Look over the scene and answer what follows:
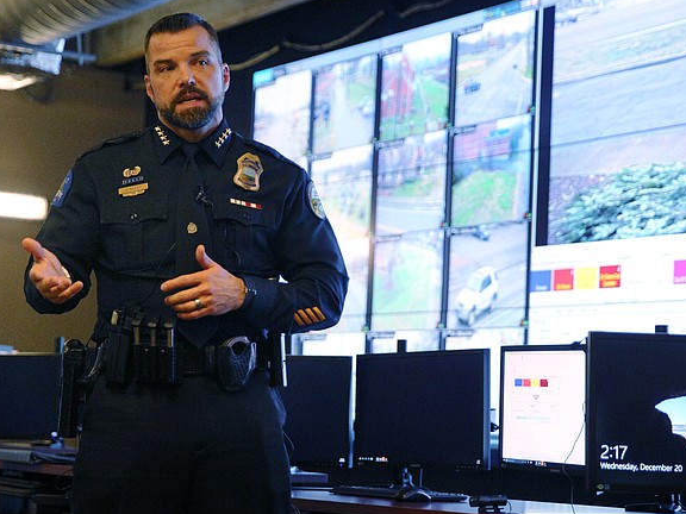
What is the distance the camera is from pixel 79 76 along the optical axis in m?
7.91

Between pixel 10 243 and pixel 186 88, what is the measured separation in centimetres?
559

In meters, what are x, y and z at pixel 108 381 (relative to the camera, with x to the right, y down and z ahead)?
(-0.41, 0.22, 2.27)

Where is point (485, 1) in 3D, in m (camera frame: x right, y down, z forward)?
(0.61, -1.10, 5.42)

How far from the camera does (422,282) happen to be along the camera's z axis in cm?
561

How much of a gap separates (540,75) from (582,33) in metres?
0.26

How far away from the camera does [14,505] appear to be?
6180mm

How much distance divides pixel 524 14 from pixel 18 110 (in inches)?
147

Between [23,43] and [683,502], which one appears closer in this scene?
[683,502]

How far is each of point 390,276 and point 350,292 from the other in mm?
284

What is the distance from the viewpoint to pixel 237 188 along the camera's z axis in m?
2.43

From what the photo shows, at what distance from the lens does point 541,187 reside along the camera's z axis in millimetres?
5084

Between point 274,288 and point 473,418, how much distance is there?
62.2 inches

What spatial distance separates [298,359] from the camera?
4267mm

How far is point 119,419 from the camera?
2233 millimetres

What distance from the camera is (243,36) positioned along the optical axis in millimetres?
6890

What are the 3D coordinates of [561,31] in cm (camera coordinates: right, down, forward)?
(88, -91, 505)

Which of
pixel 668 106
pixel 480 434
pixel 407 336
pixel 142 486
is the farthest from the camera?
pixel 407 336

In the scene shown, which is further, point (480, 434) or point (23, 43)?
point (23, 43)

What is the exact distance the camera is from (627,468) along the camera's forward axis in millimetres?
3079

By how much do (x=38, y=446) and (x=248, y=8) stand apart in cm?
246

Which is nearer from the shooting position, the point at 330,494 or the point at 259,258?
the point at 259,258

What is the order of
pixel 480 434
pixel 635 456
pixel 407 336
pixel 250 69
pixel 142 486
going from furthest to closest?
pixel 250 69 → pixel 407 336 → pixel 480 434 → pixel 635 456 → pixel 142 486
